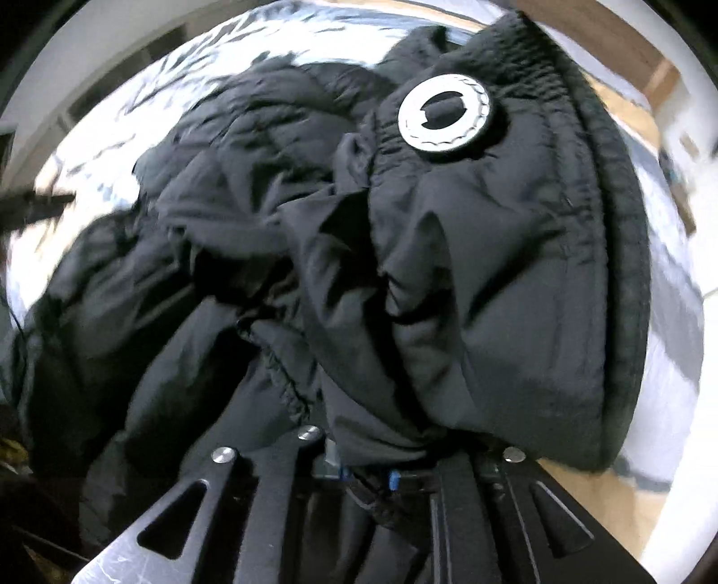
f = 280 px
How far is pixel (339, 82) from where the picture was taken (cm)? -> 24.3 centimeters.
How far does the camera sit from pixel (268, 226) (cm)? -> 13.3 centimeters.
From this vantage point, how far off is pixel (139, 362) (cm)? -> 12.7 centimeters.
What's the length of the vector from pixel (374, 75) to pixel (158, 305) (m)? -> 0.346 meters.
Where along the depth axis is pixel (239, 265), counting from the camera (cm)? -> 13.3 centimeters.
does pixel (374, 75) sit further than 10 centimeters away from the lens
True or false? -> True.
